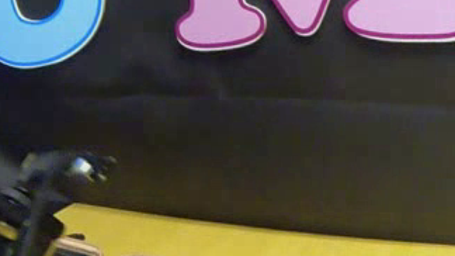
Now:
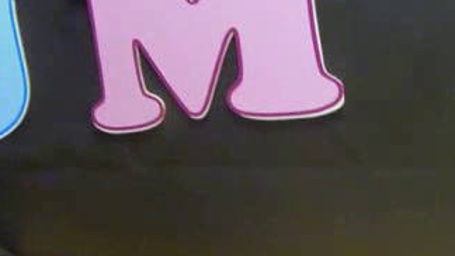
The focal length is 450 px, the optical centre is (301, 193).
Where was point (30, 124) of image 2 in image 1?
[101, 41]
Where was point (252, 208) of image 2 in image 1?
[358, 153]
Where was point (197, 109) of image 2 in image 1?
[305, 24]
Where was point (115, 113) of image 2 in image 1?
[205, 27]
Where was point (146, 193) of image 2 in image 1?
[233, 128]
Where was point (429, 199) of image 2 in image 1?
out of view
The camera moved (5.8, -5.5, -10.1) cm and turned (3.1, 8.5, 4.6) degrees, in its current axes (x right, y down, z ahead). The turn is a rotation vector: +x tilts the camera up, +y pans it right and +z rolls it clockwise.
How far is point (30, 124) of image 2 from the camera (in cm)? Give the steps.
Same point in image 1: (101, 41)
Lens distortion: too large to triangulate
Depth ~ 60.5 cm
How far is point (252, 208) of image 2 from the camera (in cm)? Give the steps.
Same point in image 1: (358, 153)
Lens distortion: too large to triangulate
Depth ~ 66.5 cm
